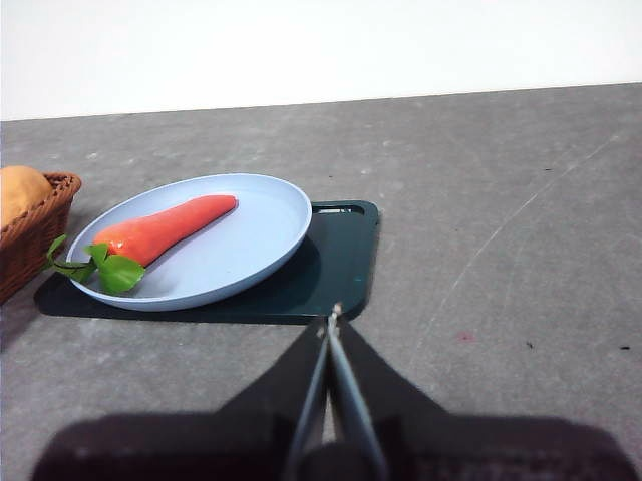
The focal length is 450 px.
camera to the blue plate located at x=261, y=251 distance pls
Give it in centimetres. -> 37.7 centimetres
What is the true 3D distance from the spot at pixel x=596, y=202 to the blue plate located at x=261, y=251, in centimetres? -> 29.4 centimetres
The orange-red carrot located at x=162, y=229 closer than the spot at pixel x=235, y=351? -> no
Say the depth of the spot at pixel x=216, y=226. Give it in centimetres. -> 42.1 centimetres
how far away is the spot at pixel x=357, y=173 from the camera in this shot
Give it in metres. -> 0.508 metres
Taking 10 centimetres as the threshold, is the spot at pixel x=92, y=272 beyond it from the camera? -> yes
